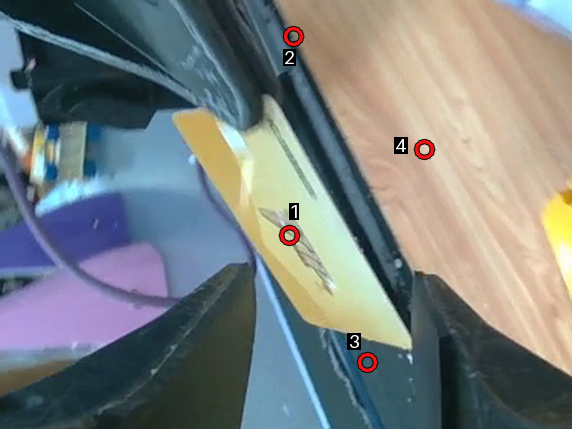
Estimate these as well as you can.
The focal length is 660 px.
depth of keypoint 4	33.1 centimetres
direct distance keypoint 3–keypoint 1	23.9 centimetres
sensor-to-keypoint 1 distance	18.9 centimetres
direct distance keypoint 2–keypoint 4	14.3 centimetres
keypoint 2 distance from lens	42.7 centimetres
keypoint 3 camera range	40.7 centimetres
